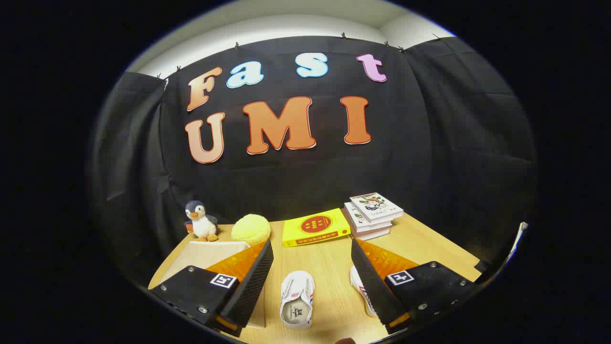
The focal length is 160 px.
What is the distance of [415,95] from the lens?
0.71 m

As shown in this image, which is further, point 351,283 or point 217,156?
point 217,156

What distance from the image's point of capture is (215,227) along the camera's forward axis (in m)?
0.60

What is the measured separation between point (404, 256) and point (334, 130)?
2.377 ft

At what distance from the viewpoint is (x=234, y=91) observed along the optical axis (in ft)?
2.26

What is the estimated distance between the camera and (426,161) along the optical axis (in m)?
0.82

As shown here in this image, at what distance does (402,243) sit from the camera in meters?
0.46

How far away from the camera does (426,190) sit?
0.87 m

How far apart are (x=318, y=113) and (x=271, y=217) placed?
706 millimetres

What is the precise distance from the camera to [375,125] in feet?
2.56

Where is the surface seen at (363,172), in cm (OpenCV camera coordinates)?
(29.6, -3.6, 83.8)

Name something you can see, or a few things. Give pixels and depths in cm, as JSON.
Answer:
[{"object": "wooden table", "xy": [329, 267], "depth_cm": 41.2}, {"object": "yellow ball", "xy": [250, 229], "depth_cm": 52.3}, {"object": "penguin toy", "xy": [201, 220], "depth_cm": 55.2}]

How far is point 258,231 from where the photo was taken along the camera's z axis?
1.742 ft

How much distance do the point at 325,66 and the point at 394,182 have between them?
2.941 ft

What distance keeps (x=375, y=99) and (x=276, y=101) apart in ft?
1.84

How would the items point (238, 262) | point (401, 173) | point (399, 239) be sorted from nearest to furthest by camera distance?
1. point (238, 262)
2. point (399, 239)
3. point (401, 173)

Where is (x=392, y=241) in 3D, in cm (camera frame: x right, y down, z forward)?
(31.1, 27.3, 48.6)

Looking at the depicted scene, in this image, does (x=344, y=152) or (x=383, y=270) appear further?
(x=344, y=152)
